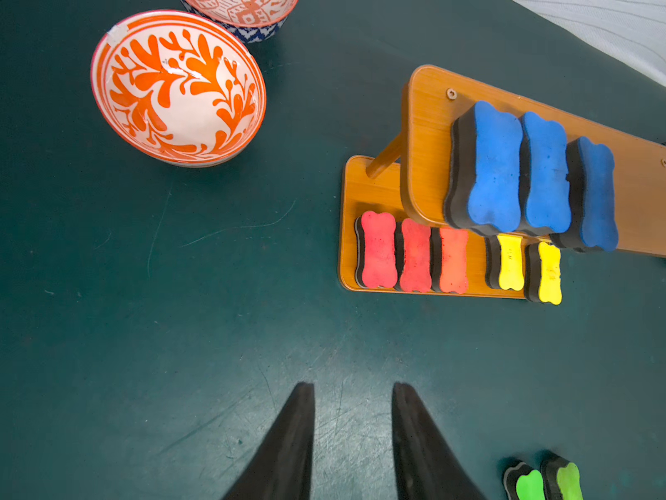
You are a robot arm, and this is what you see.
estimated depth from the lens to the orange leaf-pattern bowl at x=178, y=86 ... 24.9 centimeters
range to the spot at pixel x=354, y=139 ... 30.8 centimeters
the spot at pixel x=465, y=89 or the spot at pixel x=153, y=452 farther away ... The spot at pixel x=153, y=452
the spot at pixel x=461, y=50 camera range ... 36.6 centimeters
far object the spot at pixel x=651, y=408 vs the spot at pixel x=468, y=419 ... The spot at pixel x=651, y=408
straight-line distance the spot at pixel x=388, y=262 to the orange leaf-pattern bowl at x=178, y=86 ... 23.7 centimeters
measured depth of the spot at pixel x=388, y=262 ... 27.1 centimeters
